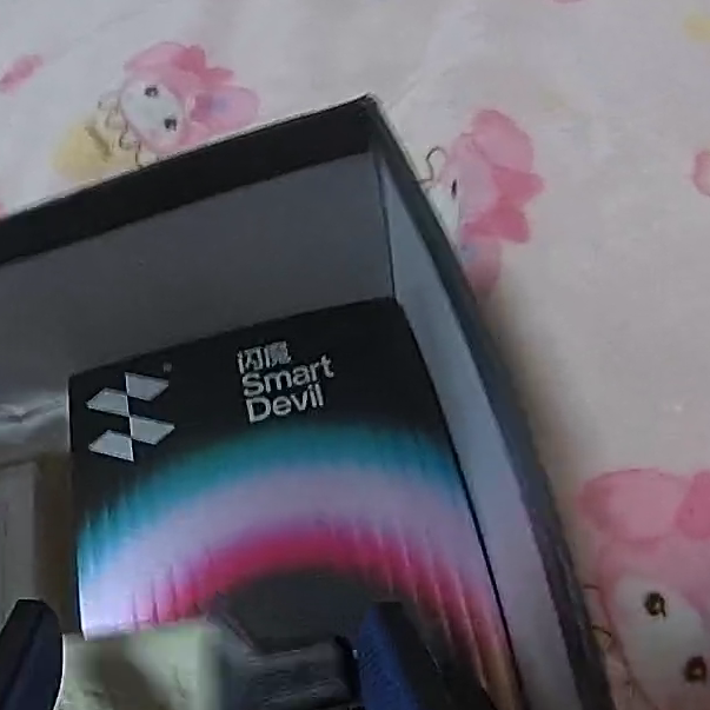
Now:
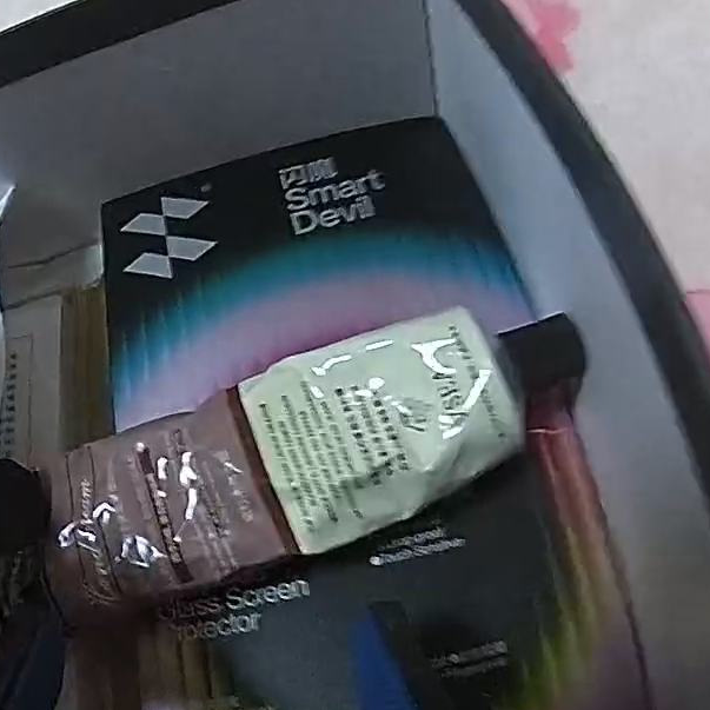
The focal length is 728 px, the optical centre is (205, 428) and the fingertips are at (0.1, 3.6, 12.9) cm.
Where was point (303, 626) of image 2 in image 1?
out of view
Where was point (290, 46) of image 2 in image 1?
[252, 240]
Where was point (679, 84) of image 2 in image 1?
[632, 260]
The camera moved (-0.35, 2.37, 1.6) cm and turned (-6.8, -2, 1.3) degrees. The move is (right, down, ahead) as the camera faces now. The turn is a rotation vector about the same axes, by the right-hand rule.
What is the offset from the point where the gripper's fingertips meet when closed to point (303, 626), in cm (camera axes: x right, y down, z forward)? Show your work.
In image 1: out of view, so can't triangulate
Depth by eye ≈ 14.2 cm
Right of the camera ≈ 2.0 cm
Down from the camera ≈ 4.0 cm
From the fingertips = (right, down, depth) - fingertips = (2.0, 4.0, 14.2) - (0.1, 3.6, 12.9) = (1.9, 0.4, 1.3) cm
Would the fingertips close on that exact spot? maybe
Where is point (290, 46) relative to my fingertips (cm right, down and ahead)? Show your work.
In image 1: (252, 240)
Lens distortion: too large to triangulate
Depth by eye ≈ 16.2 cm
Right of the camera ≈ 2.1 cm
Down from the camera ≈ -9.5 cm
From the fingertips = (right, down, depth) - fingertips = (2.1, -9.5, 16.2) - (0.1, 3.6, 12.9) = (2.0, -13.1, 3.3) cm
Would the fingertips close on that exact spot? no
